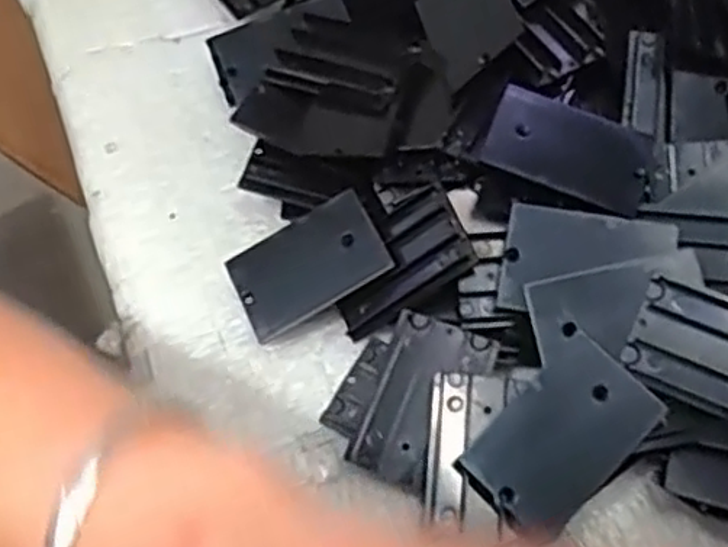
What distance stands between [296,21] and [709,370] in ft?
0.67

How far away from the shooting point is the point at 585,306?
0.891 ft

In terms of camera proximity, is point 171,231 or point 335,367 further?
point 171,231

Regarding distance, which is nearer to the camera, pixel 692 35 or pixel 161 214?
pixel 692 35

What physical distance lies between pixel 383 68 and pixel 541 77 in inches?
2.29

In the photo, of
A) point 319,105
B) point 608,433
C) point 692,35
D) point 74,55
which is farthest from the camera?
point 74,55

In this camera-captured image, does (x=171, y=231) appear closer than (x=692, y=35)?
No

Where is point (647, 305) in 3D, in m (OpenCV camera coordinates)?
(0.089, 0.010, 0.266)

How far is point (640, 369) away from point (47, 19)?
1.007ft

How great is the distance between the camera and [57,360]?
213 millimetres

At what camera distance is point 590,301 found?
0.891 feet

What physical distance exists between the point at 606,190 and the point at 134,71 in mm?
213

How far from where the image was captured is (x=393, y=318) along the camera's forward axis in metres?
0.30

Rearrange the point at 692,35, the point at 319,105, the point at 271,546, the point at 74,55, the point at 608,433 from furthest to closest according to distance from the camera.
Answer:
the point at 74,55 → the point at 319,105 → the point at 692,35 → the point at 608,433 → the point at 271,546

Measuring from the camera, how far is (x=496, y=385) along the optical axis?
0.920 ft

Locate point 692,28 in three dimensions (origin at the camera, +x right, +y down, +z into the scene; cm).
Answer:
(11.5, -8.6, 29.3)

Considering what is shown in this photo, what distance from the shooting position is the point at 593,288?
273 millimetres

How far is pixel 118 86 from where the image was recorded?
375 millimetres

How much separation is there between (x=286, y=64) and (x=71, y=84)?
0.11 m

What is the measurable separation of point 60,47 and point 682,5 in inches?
10.52

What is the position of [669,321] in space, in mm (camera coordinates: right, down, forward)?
(95, 15, 264)

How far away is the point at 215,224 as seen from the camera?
0.34 metres

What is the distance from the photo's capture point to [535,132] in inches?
11.45
